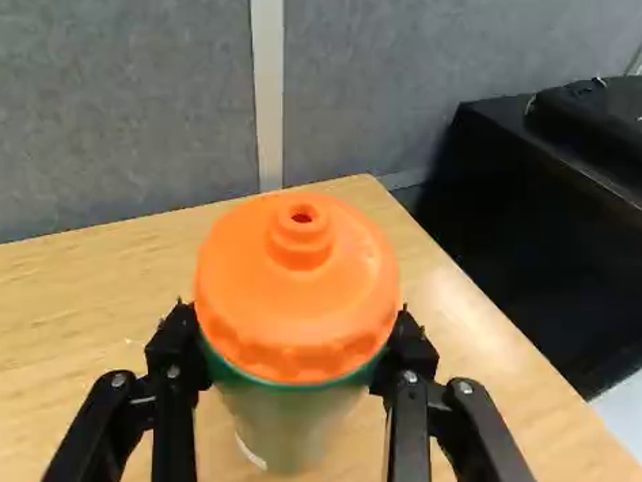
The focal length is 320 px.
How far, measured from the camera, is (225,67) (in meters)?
0.41

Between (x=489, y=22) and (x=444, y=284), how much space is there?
43.2 cm

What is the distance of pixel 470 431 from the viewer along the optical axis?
0.370 ft

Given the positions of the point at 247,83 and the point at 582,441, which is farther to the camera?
the point at 247,83

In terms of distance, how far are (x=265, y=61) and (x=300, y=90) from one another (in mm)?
69

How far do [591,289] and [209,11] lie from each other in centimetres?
60.5

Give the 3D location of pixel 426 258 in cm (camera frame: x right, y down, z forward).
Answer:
(14.0, 2.3, 45.1)

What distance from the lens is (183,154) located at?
458mm

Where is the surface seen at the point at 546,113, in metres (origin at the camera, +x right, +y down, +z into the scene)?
(0.355, -0.203, 0.542)

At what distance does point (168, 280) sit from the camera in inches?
14.96

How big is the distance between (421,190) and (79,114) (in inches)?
25.43

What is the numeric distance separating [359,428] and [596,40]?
826 millimetres

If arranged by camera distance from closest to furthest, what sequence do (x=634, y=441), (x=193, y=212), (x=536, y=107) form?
(x=193, y=212), (x=536, y=107), (x=634, y=441)

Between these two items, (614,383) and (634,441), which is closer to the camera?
(614,383)

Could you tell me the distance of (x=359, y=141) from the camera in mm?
589

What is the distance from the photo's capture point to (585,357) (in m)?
0.49

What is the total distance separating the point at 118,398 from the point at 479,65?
690mm

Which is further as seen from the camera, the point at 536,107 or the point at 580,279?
the point at 536,107

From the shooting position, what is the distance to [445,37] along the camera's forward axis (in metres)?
0.52

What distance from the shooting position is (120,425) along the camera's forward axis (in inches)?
4.04

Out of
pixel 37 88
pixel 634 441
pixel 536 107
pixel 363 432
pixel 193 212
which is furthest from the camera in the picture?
pixel 634 441

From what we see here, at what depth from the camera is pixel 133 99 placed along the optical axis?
0.38 metres

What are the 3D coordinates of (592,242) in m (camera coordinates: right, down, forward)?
(0.355, 0.001, 0.456)
